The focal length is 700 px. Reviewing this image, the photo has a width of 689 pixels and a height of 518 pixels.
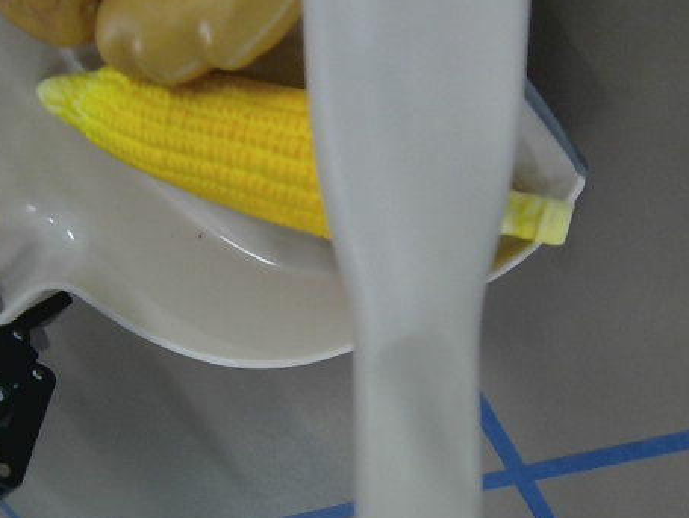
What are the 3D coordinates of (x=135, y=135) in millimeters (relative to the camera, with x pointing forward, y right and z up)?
(270, -79, 47)

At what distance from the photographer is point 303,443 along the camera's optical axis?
1.244 ft

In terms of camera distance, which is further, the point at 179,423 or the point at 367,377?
the point at 179,423

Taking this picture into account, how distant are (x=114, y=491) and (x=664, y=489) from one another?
0.340 metres

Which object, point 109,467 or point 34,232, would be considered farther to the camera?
point 109,467

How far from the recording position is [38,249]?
29.1 cm

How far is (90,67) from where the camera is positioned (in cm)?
30.0

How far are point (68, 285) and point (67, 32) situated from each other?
0.097m

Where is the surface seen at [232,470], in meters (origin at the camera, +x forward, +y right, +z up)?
(0.411, -0.067, -0.126)

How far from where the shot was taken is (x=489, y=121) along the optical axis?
13.0cm

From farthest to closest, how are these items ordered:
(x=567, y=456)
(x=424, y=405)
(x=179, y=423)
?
(x=179, y=423) → (x=567, y=456) → (x=424, y=405)

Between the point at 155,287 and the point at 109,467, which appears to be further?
the point at 109,467

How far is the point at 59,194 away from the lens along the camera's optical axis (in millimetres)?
299

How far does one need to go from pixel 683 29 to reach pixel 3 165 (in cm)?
25.5

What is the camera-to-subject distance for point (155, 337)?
0.933ft

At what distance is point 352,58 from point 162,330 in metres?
0.187

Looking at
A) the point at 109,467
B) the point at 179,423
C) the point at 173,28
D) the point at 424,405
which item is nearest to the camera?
the point at 424,405

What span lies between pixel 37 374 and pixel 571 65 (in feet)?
0.780

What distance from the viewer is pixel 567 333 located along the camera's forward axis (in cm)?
29.3

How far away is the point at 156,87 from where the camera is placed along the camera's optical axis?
0.259m

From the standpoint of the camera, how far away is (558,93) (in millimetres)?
252

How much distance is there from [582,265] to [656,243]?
0.094 feet

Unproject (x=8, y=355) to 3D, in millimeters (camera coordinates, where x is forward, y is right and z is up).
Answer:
(281, -135, -39)
